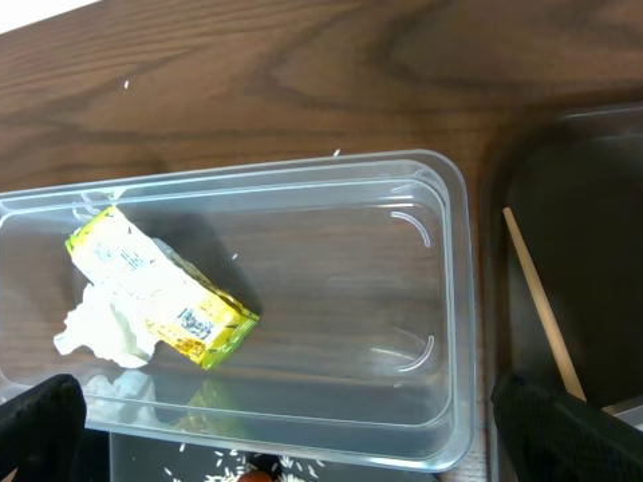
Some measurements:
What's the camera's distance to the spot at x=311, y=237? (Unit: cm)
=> About 29.7 centimetres.
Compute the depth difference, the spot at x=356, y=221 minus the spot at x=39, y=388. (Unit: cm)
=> About 20.9 centimetres.
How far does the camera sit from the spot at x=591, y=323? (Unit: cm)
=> About 25.0 centimetres.
